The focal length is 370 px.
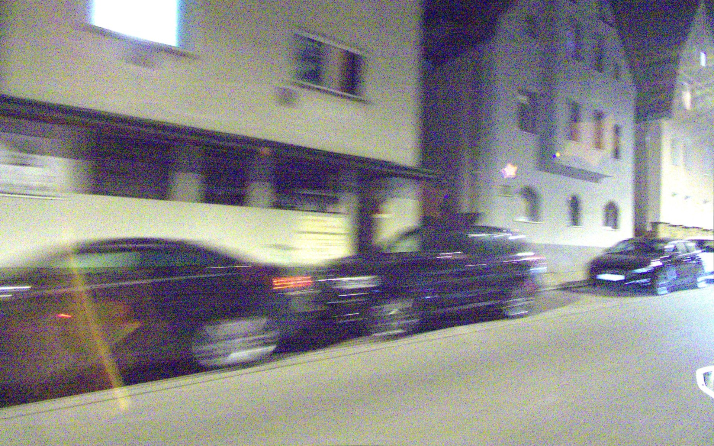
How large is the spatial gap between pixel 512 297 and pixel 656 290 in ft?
18.8

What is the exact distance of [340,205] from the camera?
9399mm

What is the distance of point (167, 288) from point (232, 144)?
13.4 feet

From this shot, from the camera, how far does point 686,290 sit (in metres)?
9.81

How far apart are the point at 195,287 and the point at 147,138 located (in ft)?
14.8

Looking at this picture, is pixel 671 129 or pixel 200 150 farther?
pixel 671 129

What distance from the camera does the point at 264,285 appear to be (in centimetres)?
441

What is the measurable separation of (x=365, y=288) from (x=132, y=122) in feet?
16.0

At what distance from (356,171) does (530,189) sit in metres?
7.22

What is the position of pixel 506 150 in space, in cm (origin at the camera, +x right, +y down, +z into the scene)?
(504, -248, 1259)

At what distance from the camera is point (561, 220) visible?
14.2 m

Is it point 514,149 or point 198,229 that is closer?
point 198,229

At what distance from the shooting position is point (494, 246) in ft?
22.6

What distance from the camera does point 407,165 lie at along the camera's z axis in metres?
10.5

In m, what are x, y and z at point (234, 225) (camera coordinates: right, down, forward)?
(-2.71, 0.00, 7.93)

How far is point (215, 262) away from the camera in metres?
4.29

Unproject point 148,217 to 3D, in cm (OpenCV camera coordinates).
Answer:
(-409, -15, 708)

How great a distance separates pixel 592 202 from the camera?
15.4m

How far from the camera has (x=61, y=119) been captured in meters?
5.89

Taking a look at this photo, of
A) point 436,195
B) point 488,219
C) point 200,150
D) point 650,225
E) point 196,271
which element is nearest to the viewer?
point 196,271

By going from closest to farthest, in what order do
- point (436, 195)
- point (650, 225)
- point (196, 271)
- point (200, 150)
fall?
point (196, 271) → point (200, 150) → point (436, 195) → point (650, 225)

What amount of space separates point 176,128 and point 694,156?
88.8 feet

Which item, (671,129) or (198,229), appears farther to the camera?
(671,129)
